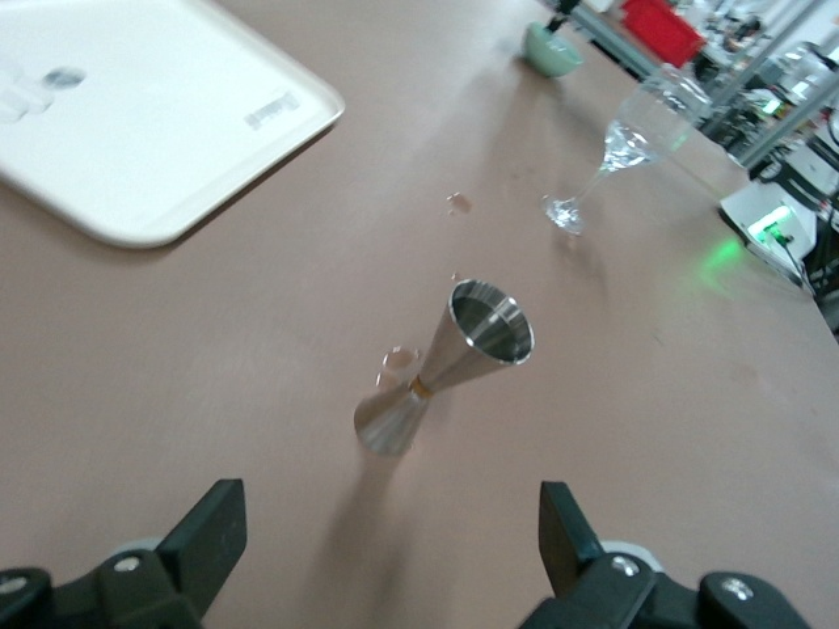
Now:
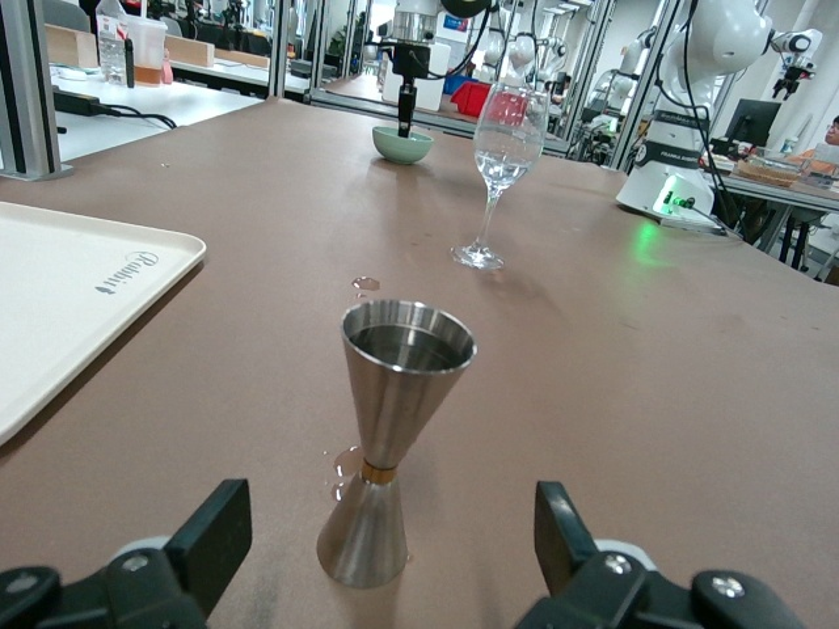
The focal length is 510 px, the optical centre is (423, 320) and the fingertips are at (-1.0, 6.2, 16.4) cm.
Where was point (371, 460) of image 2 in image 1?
[422, 380]
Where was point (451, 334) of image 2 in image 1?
[521, 335]
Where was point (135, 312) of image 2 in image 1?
[271, 160]
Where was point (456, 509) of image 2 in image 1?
[456, 428]
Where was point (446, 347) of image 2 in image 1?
[512, 342]
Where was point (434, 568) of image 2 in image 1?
[427, 460]
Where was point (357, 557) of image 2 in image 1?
[379, 431]
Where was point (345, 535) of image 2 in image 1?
[378, 415]
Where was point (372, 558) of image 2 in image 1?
[390, 438]
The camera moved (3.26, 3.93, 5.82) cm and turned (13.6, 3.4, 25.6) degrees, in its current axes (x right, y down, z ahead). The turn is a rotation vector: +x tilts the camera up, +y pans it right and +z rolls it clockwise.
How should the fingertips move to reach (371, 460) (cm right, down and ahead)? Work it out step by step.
Same point in image 1: (422, 380)
Lens distortion: small
Corrected for the turn = (422, 380) rotated by (-13.6, -3.4, -25.6) degrees = (447, 506)
Disparity in x = 447 - 371 = 76 px
Pixels from centre = 447 - 423 = 24 px
Depth = (focal length × move right - pixels from centre × move ahead) / disparity = (510 × 3.26 - 24 × 5.82) / 76 = (1662.6 - 139.68) / 76 = 1522.92 / 76 = 20.0 cm
Right of the camera = (x - centre x) × depth / focal length = (371 - 423) × 20.0 / 510 = -2.0 cm
Down from the camera = (y - centre y) × depth / focal length = (460 - 320) × 20.0 / 510 = 5.5 cm
From the fingertips = (right, down, depth) - fingertips = (-2.0, 5.5, 20.0) - (-1.0, 6.2, 16.4) = (-1.0, -0.7, 3.6) cm
Between the fingers? no
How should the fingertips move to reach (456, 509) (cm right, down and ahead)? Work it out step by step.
Same point in image 1: (456, 428)
Lens distortion: small
Corrected for the turn = (456, 428) rotated by (-13.6, -3.4, -25.6) degrees = (503, 538)
Disparity in x = 503 - 456 = 47 px
Pixels from centre = 503 - 423 = 80 px
Depth = (focal length × move right - pixels from centre × move ahead) / disparity = (510 × 3.26 - 80 × 5.82) / 47 = (1662.6 - 465.6) / 47 = 1197 / 47 = 25.5 cm
Right of the camera = (x - centre x) × depth / focal length = (456 - 423) × 25.5 / 510 = 1.6 cm
Down from the camera = (y - centre y) × depth / focal length = (509 - 320) × 25.5 / 510 = 9.4 cm
From the fingertips = (right, down, depth) - fingertips = (1.6, 9.4, 25.5) - (-1.0, 6.2, 16.4) = (2.6, 3.2, 9.1) cm
Between the fingers? no
